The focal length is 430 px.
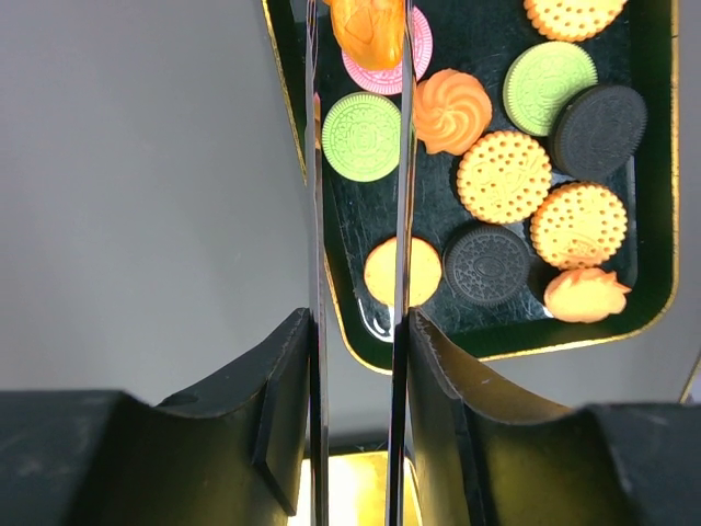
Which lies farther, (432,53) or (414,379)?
(432,53)

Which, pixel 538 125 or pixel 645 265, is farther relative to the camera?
pixel 645 265

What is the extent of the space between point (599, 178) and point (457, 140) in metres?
0.074

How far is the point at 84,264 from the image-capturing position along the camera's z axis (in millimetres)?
266

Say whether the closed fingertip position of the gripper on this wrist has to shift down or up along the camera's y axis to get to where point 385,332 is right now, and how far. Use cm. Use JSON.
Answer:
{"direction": "down", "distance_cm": 2.3}

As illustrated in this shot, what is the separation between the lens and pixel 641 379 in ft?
0.868

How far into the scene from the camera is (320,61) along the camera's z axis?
220mm

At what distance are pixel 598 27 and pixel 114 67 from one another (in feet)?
0.814

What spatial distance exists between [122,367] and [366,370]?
0.540ft

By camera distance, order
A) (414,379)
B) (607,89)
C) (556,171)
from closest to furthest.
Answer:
(414,379) → (607,89) → (556,171)

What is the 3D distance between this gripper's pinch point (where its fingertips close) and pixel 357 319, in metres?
0.109

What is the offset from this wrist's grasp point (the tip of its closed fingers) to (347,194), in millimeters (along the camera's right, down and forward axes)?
(-6, -58, 91)

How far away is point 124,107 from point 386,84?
0.147 m

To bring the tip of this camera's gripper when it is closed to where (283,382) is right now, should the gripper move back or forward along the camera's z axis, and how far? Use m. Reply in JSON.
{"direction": "back", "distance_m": 0.061}

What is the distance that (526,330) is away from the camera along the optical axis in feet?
0.819

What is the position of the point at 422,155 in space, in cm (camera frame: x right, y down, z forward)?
(3.6, -5.8, 23.0)

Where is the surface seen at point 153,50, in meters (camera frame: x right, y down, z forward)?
(-0.109, -0.114, 0.227)

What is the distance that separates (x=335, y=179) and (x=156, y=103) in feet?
0.355

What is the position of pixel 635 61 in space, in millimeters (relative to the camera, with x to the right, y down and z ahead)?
(138, -99, 208)

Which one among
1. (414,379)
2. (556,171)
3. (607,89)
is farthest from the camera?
(556,171)

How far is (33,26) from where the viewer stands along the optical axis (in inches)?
8.97

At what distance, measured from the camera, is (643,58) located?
205mm

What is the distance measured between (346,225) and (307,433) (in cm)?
13.9

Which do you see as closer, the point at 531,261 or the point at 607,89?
the point at 607,89

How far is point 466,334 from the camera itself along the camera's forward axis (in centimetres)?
25.8

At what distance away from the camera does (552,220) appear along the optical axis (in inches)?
8.84

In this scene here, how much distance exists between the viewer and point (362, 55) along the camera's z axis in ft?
0.653
